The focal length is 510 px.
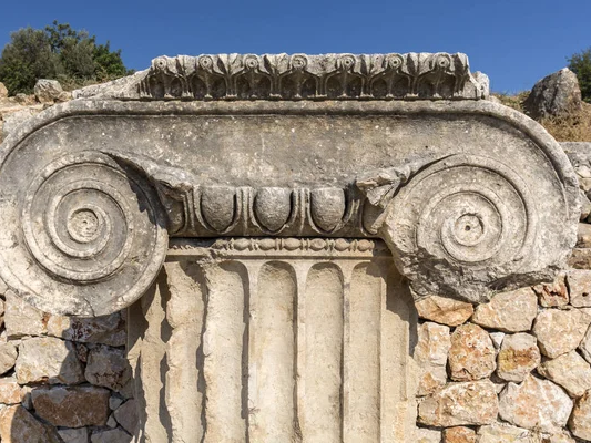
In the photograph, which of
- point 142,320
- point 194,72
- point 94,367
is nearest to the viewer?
point 194,72

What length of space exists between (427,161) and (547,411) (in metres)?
2.78

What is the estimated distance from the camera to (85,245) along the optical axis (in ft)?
5.54

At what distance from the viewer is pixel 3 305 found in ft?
11.9

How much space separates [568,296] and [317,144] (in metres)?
2.69

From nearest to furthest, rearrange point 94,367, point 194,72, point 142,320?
point 194,72, point 142,320, point 94,367

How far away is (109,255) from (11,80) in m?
15.7

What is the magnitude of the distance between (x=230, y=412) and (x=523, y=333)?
8.39 feet

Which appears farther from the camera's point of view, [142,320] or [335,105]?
[142,320]

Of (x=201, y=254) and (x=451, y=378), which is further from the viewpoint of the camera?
(x=451, y=378)

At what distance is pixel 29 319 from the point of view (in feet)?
11.7

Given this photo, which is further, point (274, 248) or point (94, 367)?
point (94, 367)

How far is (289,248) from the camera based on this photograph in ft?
5.66

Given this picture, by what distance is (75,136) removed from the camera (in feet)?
5.54

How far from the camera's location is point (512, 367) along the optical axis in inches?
140

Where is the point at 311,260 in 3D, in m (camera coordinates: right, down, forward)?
(0.05, 0.14, 1.75)

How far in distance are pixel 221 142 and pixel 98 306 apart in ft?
2.26

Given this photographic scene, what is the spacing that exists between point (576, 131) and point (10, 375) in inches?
278

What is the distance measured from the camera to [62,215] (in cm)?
169

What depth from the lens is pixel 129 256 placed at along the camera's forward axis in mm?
1680

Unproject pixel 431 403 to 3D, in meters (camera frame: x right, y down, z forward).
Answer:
(0.96, 1.28, 3.57)

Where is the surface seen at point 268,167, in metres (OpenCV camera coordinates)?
(-0.09, -0.18, 1.68)

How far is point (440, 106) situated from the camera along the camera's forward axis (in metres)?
1.61
